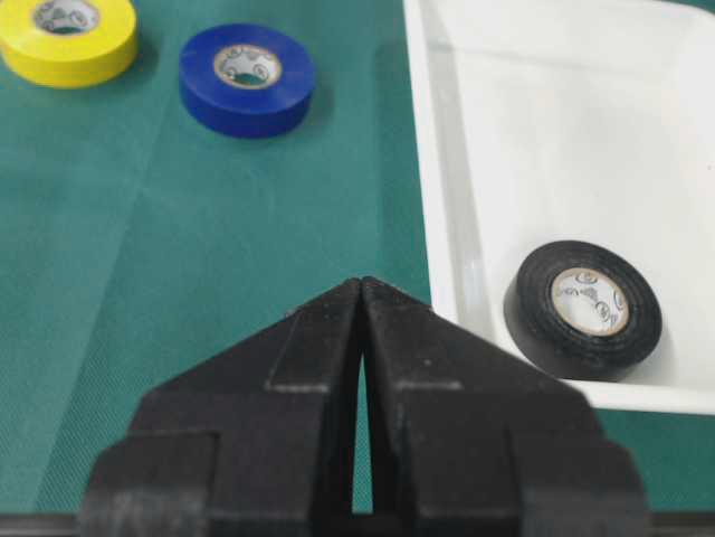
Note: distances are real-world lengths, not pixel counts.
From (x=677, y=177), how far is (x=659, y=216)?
0.129 feet

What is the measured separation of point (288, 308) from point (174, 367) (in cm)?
5.5

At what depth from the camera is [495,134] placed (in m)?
0.414

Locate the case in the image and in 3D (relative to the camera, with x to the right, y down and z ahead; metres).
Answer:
(559, 112), at (0.125, -0.101, 0.438)

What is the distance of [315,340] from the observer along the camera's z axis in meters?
0.104

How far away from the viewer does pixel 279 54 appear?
398mm

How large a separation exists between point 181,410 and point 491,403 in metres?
0.032

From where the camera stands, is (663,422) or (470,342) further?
(663,422)

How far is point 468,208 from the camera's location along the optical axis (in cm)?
37.5

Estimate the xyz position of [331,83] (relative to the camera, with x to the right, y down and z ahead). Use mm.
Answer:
(-12, -112, 416)

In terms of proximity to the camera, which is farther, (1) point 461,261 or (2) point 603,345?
(1) point 461,261

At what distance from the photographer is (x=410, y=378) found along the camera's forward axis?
0.085 m

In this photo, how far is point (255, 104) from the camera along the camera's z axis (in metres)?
0.368

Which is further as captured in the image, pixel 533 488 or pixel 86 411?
pixel 86 411

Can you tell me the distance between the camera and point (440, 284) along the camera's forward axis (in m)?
0.298

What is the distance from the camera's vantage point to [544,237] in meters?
0.372

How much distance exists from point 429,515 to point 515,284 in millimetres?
268

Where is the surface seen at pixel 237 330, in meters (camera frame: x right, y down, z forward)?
(-0.049, 0.022, 0.306)
